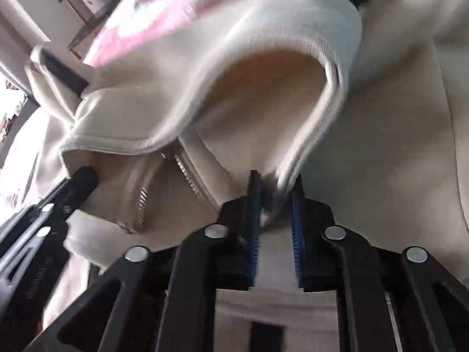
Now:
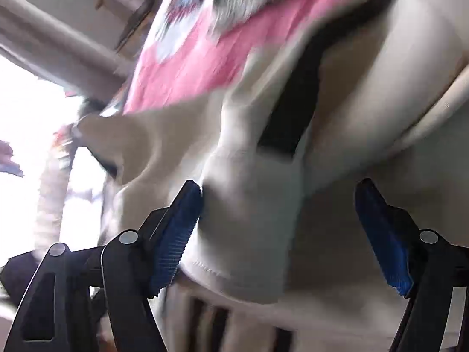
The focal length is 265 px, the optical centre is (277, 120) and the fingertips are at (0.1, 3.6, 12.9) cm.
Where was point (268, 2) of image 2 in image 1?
out of view
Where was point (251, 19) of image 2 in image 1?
out of view
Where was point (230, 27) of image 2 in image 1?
[211, 1]
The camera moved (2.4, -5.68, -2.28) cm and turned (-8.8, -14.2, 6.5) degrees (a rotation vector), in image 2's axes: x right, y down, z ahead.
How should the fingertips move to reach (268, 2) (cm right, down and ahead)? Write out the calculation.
In image 1: out of view, so can't triangulate
Estimated depth: about 23.4 cm
Right of the camera: about -0.9 cm
Down from the camera: about -11.2 cm
Offset = (right, down, depth) - fingertips = (-0.9, -11.2, 23.4) - (0.1, 3.6, 12.9) = (-1.0, -14.8, 10.5) cm
If I closed now, would that point be between the fingertips? no
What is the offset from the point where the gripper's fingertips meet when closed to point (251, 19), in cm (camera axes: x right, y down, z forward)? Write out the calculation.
In image 1: out of view, so can't triangulate
Estimated depth: about 25.1 cm
Right of the camera: about -2.7 cm
Down from the camera: about -10.1 cm
Offset = (right, down, depth) - fingertips = (-2.7, -10.1, 25.1) - (0.1, 3.6, 12.9) = (-2.8, -13.7, 12.2) cm
If I closed now, would that point be between the fingertips? no
